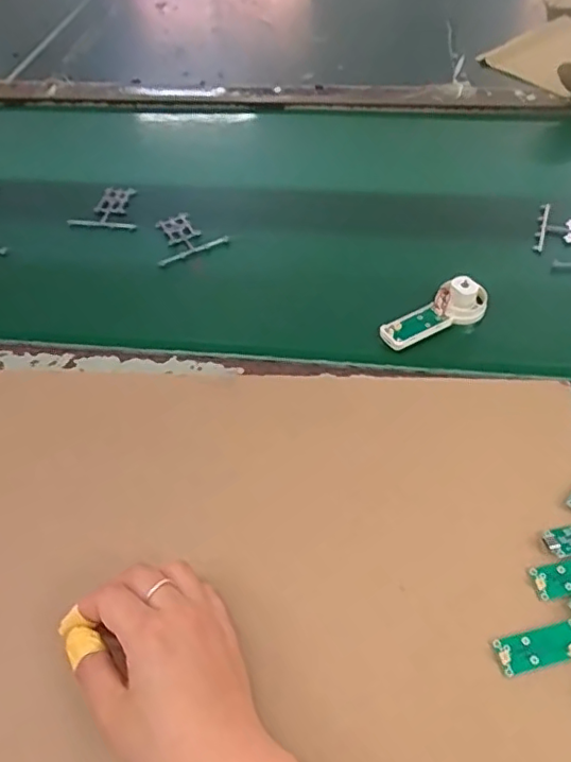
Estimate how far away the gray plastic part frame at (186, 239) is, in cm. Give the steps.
Endpoints: (158, 263), (229, 237)
Actual span ≈ 7.3 cm
Apparent span = √((229 - 158)² + (263 - 237)²) = 76 px
Focal length ≈ 600 px
Distance = focal length · actual span / apparent span = 600 · 7.3 / 76 = 57.6 cm
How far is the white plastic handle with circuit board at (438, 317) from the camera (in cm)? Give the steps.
Endpoints: (382, 341), (485, 289)
Actual span ≈ 9.3 cm
Apparent span = √((485 - 382)² + (341 - 289)²) = 115 px
Distance = focal length · actual span / apparent span = 600 · 9.3 / 115 = 48.5 cm
